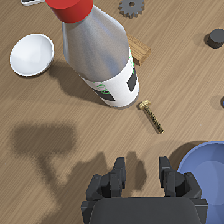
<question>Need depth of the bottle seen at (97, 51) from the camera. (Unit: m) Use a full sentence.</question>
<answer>Relative to the camera, the bottle seen at (97, 51) sits at a depth of 0.154m.</answer>
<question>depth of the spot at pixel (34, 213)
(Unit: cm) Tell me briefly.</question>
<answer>The depth of the spot at pixel (34, 213) is 28.9cm.</answer>
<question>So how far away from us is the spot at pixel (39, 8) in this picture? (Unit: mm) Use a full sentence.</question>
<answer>From the viewpoint of this photo, the spot at pixel (39, 8) is 391mm away.</answer>
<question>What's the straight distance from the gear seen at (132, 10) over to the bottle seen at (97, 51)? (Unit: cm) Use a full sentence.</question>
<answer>Taking depth into account, the gear seen at (132, 10) and the bottle seen at (97, 51) are 22.4cm apart.</answer>
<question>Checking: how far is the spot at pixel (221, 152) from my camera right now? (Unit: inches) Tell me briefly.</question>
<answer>The depth of the spot at pixel (221, 152) is 9.0in.</answer>
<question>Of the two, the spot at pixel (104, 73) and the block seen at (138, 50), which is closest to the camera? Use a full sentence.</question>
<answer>Comparing how far the spot at pixel (104, 73) and the block seen at (138, 50) are from the camera, the nearer is the spot at pixel (104, 73).</answer>
